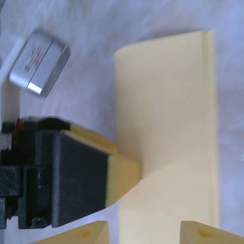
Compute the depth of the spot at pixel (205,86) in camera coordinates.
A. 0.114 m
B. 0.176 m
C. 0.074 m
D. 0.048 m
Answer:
B. 0.176 m
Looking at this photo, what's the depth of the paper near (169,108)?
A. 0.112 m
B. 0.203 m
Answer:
B. 0.203 m
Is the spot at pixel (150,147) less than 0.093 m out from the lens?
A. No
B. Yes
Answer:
A. No
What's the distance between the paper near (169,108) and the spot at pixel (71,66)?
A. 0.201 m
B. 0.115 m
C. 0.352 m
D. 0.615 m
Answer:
A. 0.201 m
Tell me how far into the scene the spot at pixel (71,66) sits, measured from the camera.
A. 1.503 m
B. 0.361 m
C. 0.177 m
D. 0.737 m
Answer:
B. 0.361 m
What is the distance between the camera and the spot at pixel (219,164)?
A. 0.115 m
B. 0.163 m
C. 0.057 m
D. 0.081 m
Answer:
B. 0.163 m
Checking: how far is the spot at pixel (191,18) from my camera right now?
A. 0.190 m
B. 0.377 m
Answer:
A. 0.190 m
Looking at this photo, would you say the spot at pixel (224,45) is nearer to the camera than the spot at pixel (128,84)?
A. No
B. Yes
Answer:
B. Yes
